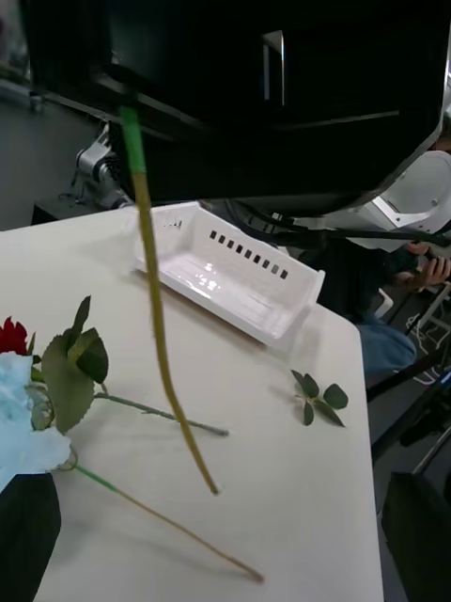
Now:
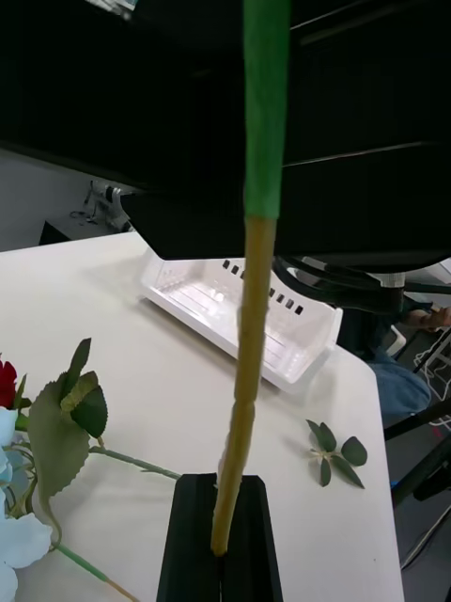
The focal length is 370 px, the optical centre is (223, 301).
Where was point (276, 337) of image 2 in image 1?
[264, 301]
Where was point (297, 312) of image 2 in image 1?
[282, 277]
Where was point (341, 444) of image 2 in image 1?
[323, 390]
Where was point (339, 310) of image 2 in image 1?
[321, 272]
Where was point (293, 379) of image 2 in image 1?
[278, 335]
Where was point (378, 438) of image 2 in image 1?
[359, 386]
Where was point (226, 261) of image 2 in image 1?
[213, 230]
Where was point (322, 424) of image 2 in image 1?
[306, 375]
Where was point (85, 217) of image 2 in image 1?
[73, 199]
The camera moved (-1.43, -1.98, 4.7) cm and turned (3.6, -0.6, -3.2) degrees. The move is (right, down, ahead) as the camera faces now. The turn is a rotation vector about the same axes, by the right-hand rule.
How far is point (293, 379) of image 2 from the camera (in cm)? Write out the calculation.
Match in image 1: (278, 335)
Lens distortion: small
With the camera's turn undone = (278, 335) rotated by (-3.6, 0.6, 3.2) degrees = (280, 362)
Shift in y = 362 - 379 = -17 px
Pixels from centre = 362 - 301 = 61 px
Depth = (focal length * move down - pixels from centre * move ahead) / shift = (370 * (-1.98) - 61 * 4.7) / (-17) = (-732.6 - 286.7) / (-17) = -1019.3 / (-17) = 60.0 cm
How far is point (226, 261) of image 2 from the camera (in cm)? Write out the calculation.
Match in image 1: (213, 230)
Lens distortion: small
With the camera's turn undone = (213, 230) rotated by (-3.6, 0.6, 3.2) degrees = (220, 254)
Shift in y = 254 - 261 = -7 px, too small to triangulate
Depth by eye ~ 86.9 cm
